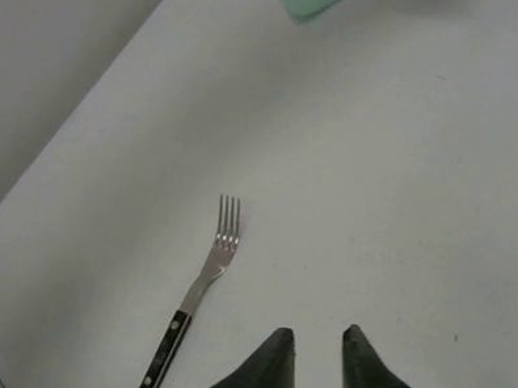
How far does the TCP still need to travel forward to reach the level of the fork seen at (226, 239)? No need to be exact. 21 cm
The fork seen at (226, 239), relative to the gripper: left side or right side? left
